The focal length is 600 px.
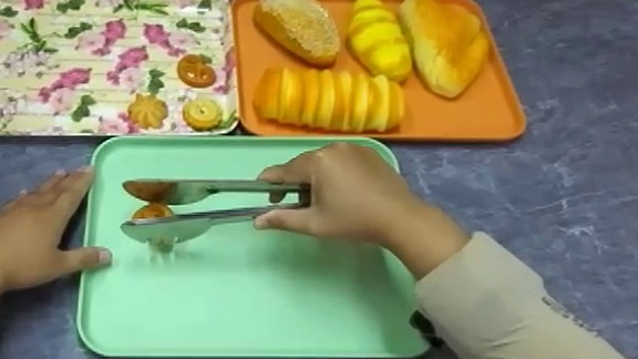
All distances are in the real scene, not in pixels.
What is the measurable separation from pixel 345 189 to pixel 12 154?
34.1 centimetres

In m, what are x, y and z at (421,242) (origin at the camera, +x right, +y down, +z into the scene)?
(0.070, 0.044, 0.465)

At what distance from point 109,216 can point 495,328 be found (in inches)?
12.92

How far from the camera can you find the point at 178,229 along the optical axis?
0.517 metres

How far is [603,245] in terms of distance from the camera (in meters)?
0.655

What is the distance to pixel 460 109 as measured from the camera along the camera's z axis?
70.3 cm

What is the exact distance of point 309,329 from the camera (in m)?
0.538

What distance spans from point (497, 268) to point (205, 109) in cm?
32.4

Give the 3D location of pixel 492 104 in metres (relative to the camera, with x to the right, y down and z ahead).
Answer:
(0.181, -0.083, 0.712)

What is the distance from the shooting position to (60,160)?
57.5 centimetres

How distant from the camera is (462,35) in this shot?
0.712m

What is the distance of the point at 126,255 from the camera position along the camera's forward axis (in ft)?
1.754

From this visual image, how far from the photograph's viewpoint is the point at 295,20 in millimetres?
666

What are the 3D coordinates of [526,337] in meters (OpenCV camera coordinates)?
(0.126, 0.099, 0.432)

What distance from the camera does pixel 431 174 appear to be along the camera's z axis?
65.8 cm
